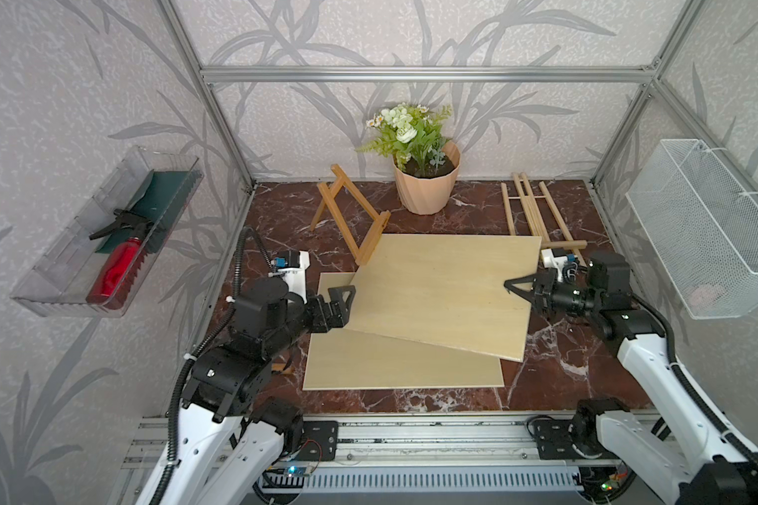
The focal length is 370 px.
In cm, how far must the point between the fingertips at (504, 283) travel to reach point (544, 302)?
9.5
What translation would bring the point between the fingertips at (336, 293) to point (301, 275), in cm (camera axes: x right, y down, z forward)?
-4.0, -4.9, -9.0
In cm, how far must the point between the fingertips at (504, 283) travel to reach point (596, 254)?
18.9
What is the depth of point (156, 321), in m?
0.831
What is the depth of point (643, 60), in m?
0.952
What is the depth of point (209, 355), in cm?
47.7
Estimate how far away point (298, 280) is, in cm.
61.5
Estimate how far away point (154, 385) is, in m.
0.823
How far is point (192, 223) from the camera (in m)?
0.963
